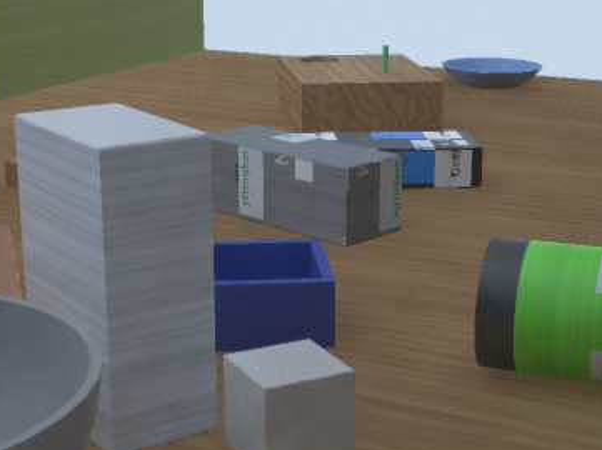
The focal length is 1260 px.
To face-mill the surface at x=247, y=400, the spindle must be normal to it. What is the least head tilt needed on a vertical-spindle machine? roughly 90°
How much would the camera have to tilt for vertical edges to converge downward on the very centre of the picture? roughly 74°
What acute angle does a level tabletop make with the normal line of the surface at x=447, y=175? roughly 0°
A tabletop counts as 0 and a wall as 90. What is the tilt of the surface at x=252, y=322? roughly 90°
